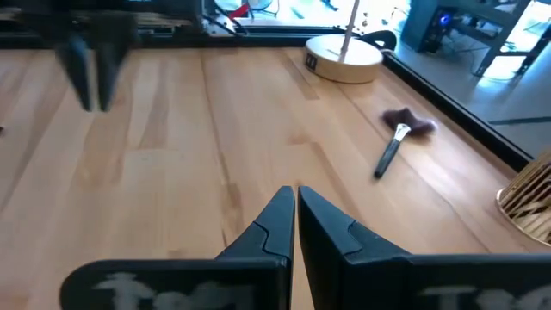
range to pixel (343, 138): 14.0 in.
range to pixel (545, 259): 1.4 in.
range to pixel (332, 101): 16.7 in.
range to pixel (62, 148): 11.5 in.
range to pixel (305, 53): 19.6 in.
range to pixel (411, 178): 12.3 in.
